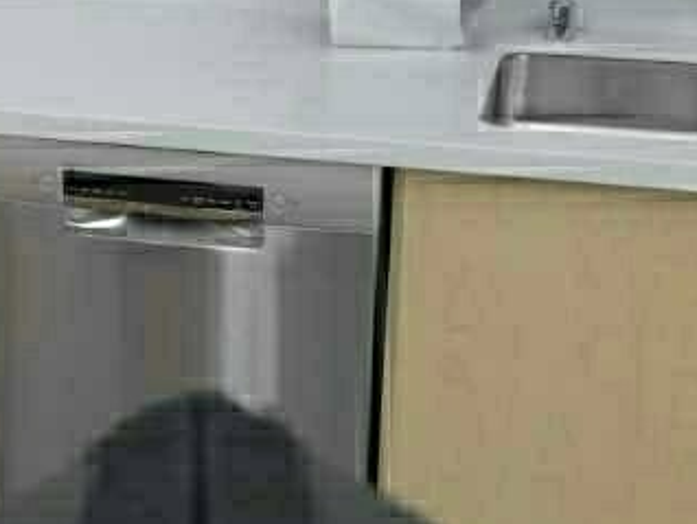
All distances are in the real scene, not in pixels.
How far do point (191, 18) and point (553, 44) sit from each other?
0.52 metres

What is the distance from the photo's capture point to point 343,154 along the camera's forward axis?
168.6cm

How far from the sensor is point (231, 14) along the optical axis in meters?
2.18

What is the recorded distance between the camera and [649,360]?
1.73 meters

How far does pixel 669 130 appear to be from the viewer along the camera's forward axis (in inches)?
80.30

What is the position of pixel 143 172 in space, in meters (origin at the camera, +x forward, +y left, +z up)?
(1.751, 0.246, 0.109)

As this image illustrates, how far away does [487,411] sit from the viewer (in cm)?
180.4

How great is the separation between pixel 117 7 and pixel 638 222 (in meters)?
0.94

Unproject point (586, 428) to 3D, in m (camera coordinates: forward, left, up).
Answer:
(1.783, -0.288, -0.203)

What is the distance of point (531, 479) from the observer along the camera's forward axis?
1825 mm

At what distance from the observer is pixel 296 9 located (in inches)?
86.31

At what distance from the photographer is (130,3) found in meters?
2.23

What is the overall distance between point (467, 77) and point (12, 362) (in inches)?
27.74

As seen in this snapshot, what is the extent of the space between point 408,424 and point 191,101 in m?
0.48

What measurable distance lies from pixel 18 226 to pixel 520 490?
28.18 inches

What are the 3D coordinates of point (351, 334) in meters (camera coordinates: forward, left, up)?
(1.785, -0.004, -0.089)

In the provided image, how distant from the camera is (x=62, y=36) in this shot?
206.6 centimetres

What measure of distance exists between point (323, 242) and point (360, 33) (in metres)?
0.39
